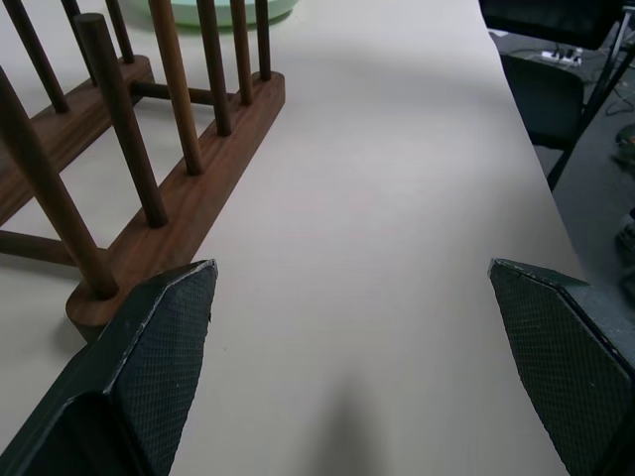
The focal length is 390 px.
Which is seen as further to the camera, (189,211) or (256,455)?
(189,211)

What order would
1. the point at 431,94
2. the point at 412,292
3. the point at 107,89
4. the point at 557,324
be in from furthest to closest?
the point at 431,94 → the point at 412,292 → the point at 107,89 → the point at 557,324

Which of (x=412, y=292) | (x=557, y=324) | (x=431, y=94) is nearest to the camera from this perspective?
(x=557, y=324)

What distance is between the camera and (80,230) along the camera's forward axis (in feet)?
0.37

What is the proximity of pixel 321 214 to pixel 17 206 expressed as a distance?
148 mm

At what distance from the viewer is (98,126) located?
235 millimetres

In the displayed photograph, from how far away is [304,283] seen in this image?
6.52 inches

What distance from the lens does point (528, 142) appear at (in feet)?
0.85

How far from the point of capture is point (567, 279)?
78 millimetres

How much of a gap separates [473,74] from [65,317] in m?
0.34

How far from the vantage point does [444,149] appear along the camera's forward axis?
0.25 meters

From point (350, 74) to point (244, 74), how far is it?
0.12 metres

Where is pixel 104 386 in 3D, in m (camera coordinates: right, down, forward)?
(-0.030, 0.021, 0.055)

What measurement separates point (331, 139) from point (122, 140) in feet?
0.47

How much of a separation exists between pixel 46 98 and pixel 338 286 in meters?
0.26

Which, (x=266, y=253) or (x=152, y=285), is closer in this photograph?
(x=152, y=285)

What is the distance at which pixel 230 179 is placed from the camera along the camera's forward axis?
20.2cm

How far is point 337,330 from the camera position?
5.88 inches

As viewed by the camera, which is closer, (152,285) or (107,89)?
(152,285)

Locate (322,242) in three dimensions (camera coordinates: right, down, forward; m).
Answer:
(0.003, 0.001, 0.183)

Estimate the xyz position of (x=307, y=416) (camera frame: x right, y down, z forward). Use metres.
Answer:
(-0.003, 0.057, 0.126)

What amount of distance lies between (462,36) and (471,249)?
0.32 metres

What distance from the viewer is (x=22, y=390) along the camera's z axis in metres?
0.13
